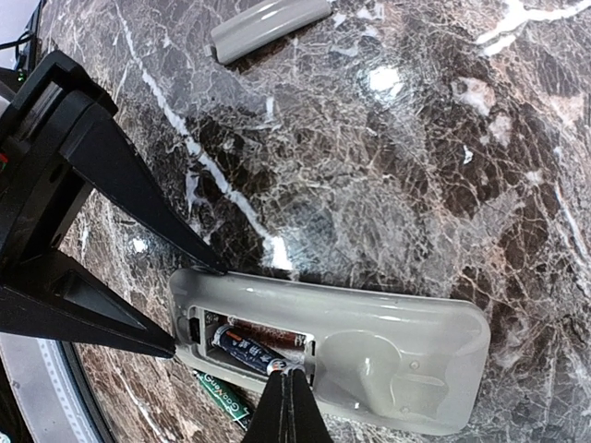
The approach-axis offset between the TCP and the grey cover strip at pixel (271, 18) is 8 centimetres.
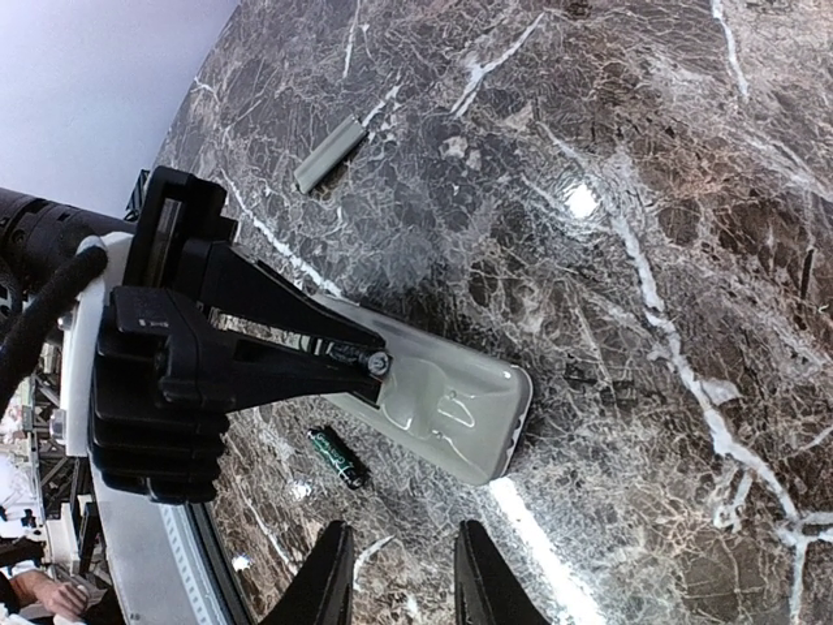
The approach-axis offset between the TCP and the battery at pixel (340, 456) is 10 centimetres.
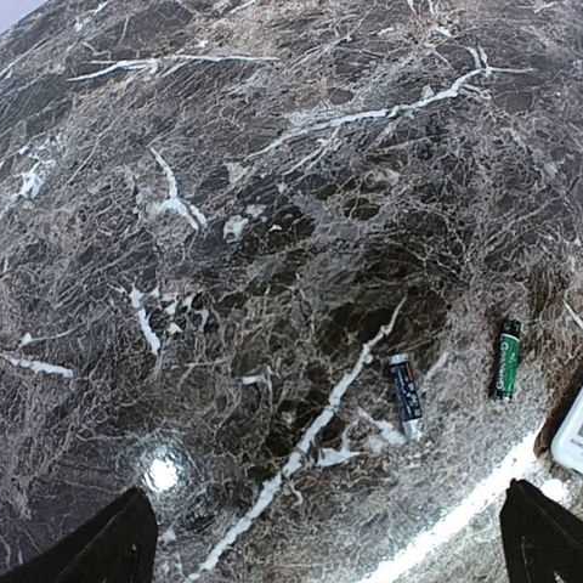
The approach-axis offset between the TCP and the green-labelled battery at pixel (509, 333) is 11 centimetres.
